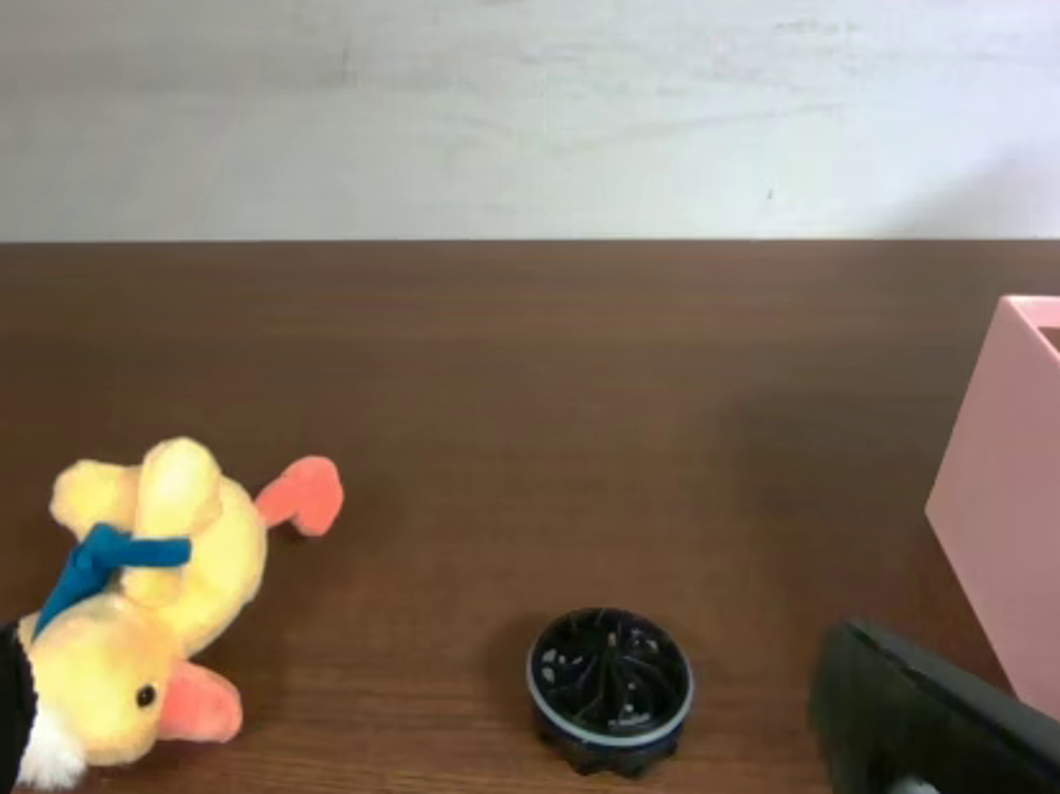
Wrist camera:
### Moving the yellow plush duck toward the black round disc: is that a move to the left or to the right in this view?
right

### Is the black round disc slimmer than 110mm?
yes

